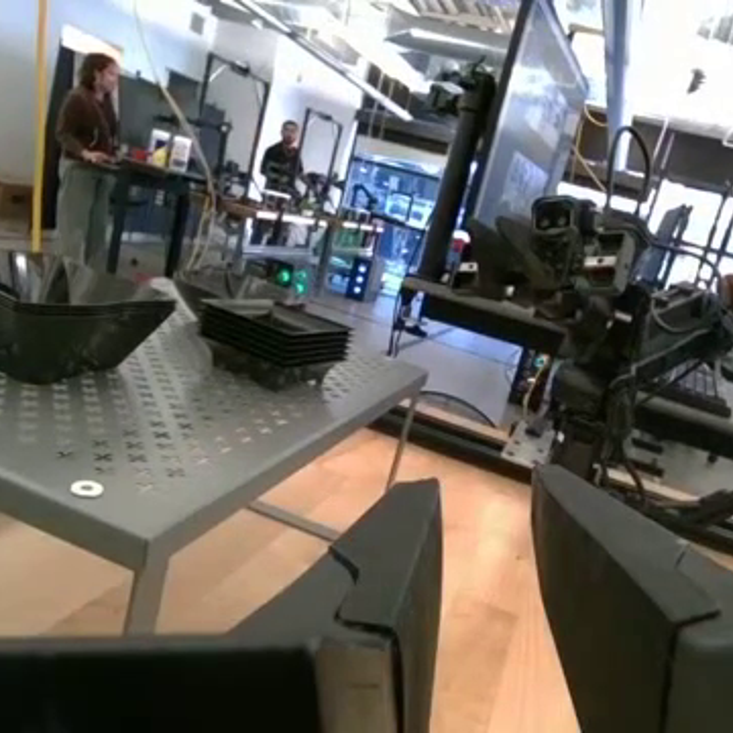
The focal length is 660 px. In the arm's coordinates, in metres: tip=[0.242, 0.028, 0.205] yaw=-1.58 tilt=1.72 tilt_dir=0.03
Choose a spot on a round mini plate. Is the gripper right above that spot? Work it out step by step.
Round mini plate: pixel (84, 489)
Going straight down, the gripper lands: below the image
Offset right in the image ≈ -0.099 m
Offset up in the image ≈ 0.082 m
Image right, in the arm's axes = (cos(yaw), sin(yaw)) = (cos(-1.58), sin(-1.58)) = (-0.009, -1.000)
Image up, in the arm's axes = (-sin(yaw), cos(yaw)) = (1.000, -0.009)
Move = offset right × image right + offset up × image up = -0.099 × (-0.009, -1.000) + 0.082 × (1.000, -0.009) = (0.083, 0.098) m
New position = tip + move = (0.242, 0.028) + (0.083, 0.098) = (0.325, 0.126) m
Distance to move = √(0.083² + 0.098²) = 0.128 m
Lined up (within 0.02 m)? 0.128 ≥ 0.02, so no
